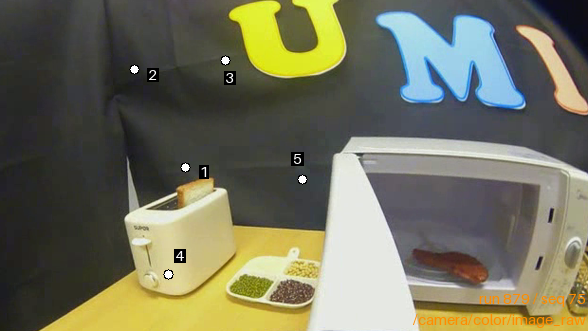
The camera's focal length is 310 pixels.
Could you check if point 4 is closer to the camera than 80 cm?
yes
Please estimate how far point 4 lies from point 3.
about 69.4 cm
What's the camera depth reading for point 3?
about 85.1 cm
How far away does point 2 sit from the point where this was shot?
about 88.4 cm
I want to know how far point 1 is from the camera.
about 89.8 cm
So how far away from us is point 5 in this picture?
about 83.7 cm
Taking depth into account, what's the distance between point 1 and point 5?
about 35.2 cm
